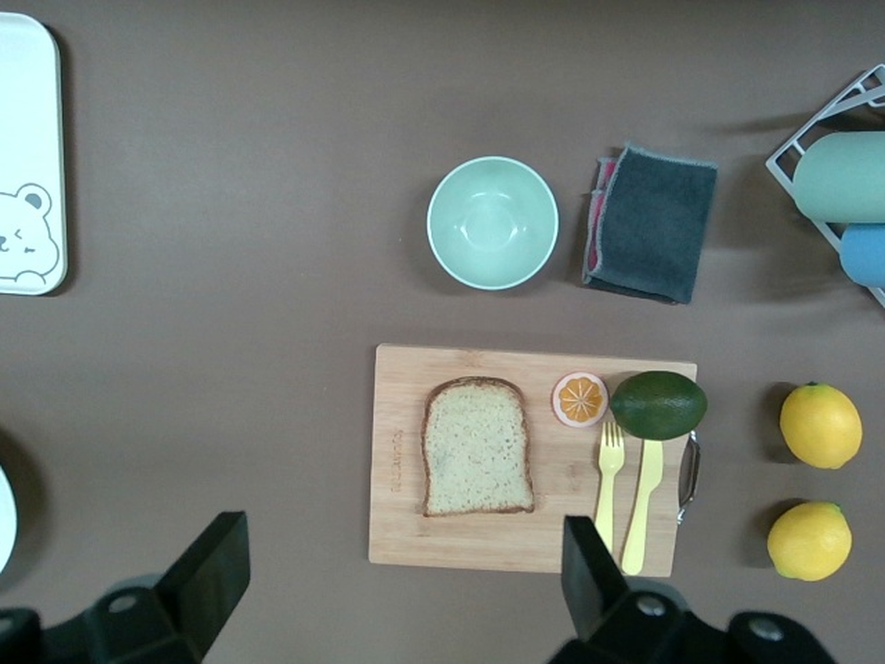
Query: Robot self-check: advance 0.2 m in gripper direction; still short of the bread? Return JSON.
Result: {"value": true}
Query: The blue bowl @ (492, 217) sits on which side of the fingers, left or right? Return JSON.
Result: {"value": "right"}
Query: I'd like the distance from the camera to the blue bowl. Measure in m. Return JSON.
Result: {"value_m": 0.528}
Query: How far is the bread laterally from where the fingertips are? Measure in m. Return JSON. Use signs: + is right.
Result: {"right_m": 0.044}
